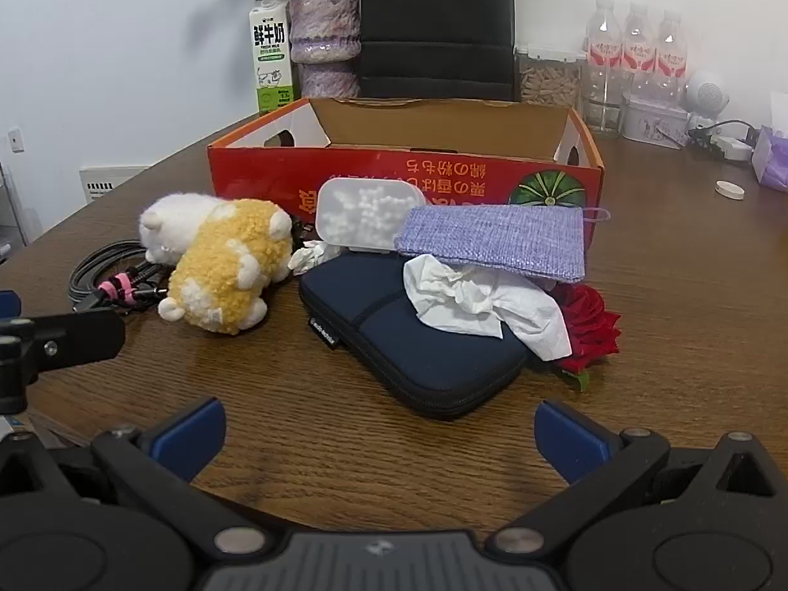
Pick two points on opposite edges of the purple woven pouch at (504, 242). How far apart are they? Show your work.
Physical size ≈ 10.3 cm
Edges: (395, 240), (583, 245)
Size in pixels = √((583 − 395)² + (245 − 240)²) = 188 px
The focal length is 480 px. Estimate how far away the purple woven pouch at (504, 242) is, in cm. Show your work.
Distance from the camera = focal length × physical size / size in pixels = 480 × 10.3 / 188 = 26.3 cm
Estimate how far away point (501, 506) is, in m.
0.182
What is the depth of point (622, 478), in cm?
6.9
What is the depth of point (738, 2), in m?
0.546
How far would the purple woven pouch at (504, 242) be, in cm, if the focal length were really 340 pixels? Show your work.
Distance from the camera = focal length × physical size / size in pixels = 340 × 10.3 / 188 = 18.6 cm
